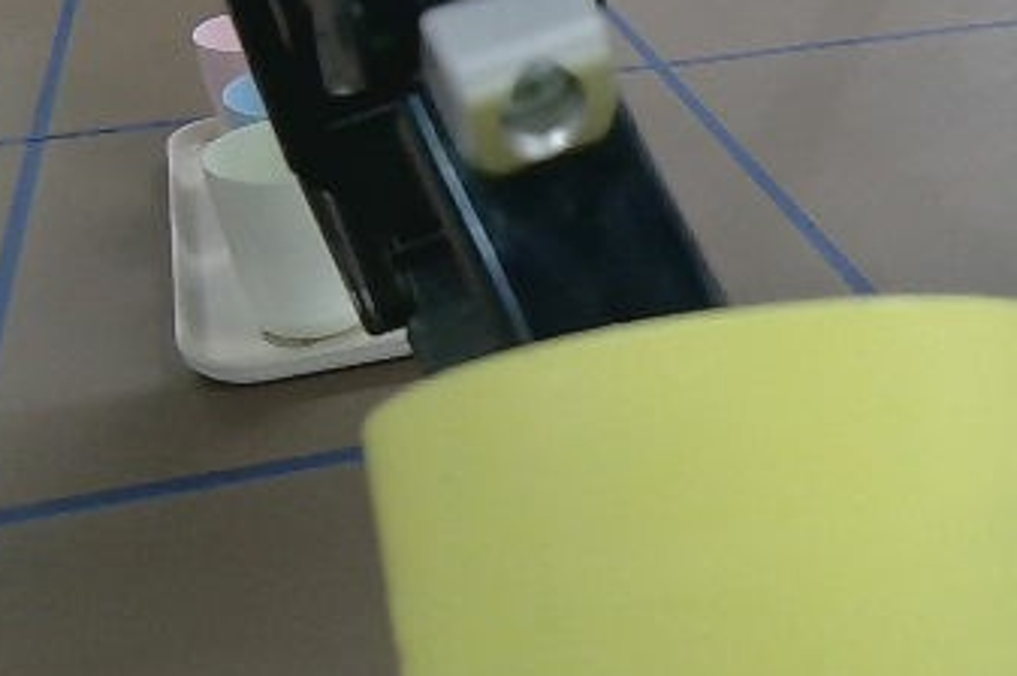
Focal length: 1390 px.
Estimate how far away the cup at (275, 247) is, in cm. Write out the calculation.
True span ≈ 10.0 cm
Opposite edges: (223, 134), (318, 340)
Span in pixels = sqrt((318 - 223)^2 + (340 - 134)^2) = 227 px
Depth = focal length * true span / span in pixels = 1390 * 10.0 / 227 = 61.2 cm
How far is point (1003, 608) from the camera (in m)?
0.117
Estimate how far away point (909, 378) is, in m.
0.114
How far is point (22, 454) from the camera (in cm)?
55.8
